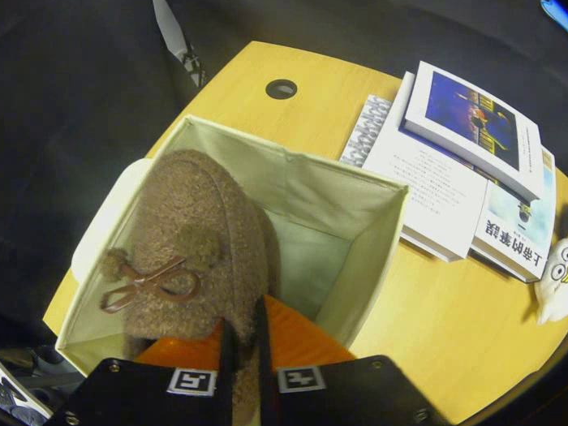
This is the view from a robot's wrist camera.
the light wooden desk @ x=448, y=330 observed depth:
29 centimeters
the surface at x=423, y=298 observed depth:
31 centimeters
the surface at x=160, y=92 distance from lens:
68 centimeters
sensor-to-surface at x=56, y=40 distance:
29 centimeters
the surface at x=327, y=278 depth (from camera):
31 centimeters
